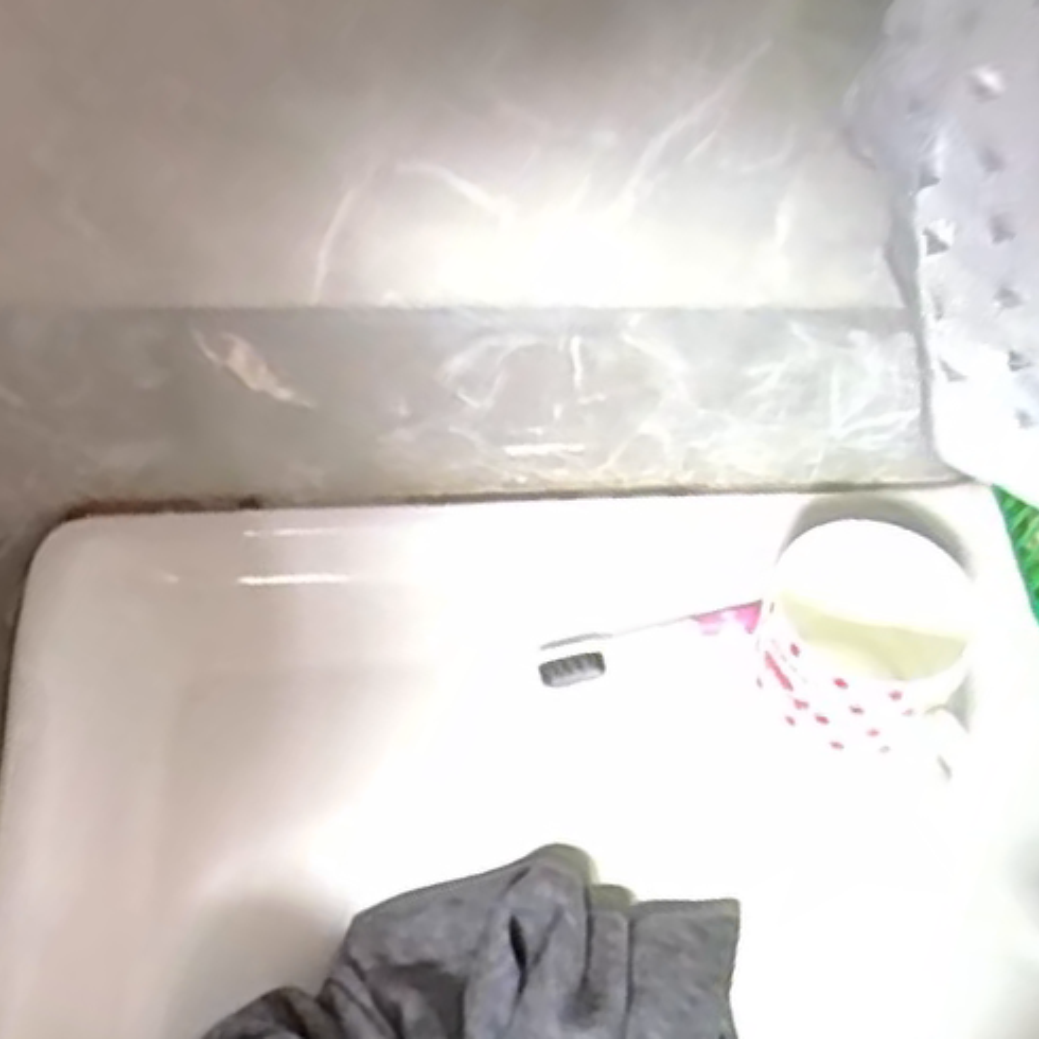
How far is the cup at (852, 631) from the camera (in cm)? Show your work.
Edge pixels: (865, 519), (865, 755)
Physical size ≈ 9.9 cm
Size in the image = 755 - 519 = 236 px
Focal length ≈ 1340 px
Depth = focal length * physical size / size in the image = 1340 * 9.9 / 236 = 56.2 cm
